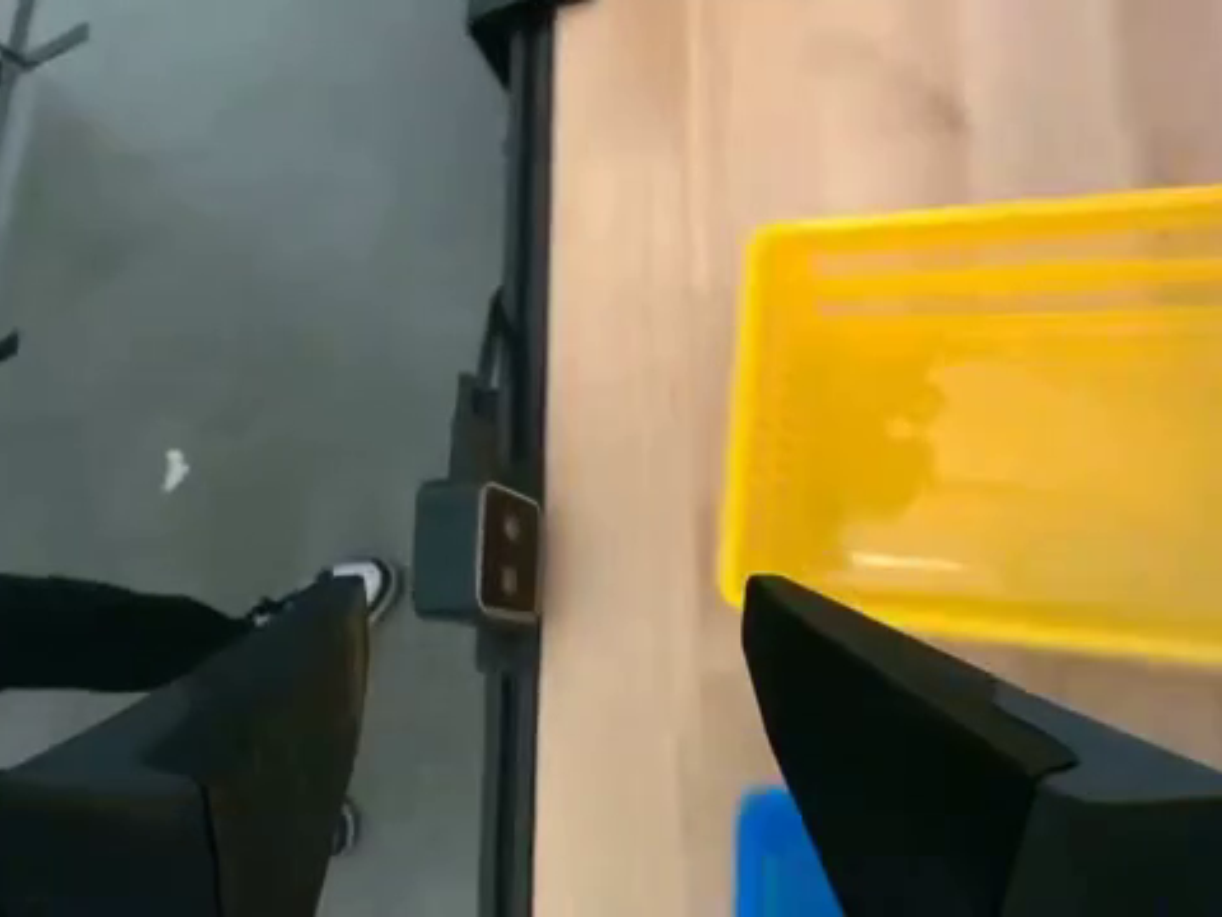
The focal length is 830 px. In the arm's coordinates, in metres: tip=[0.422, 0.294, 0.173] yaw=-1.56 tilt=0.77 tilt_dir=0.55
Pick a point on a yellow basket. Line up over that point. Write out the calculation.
Yellow basket: at (1029, 436)
Spot straight below the gripper: (778, 662)
Error right in the picture ≈ 0.080 m
Error up in the picture ≈ 0.064 m
Picture right, in the arm's axes = (cos(yaw), sin(yaw)) = (cos(-1.56), sin(-1.56)) = (0.011, -1.000)
Picture up, in the arm's axes = (-sin(yaw), cos(yaw)) = (1.000, 0.011)
Move = error right × picture right + error up × picture up = 0.080 × (0.011, -1.000) + 0.064 × (1.000, 0.011) = (0.065, -0.079) m
Target = tip + move = (0.422, 0.294) + (0.065, -0.079) = (0.487, 0.215) m
Distance to move = √(0.065² + (-0.079)²) = 0.102 m
Lined up before the move (within 0.02 m)? 0.102 ≥ 0.02, so no
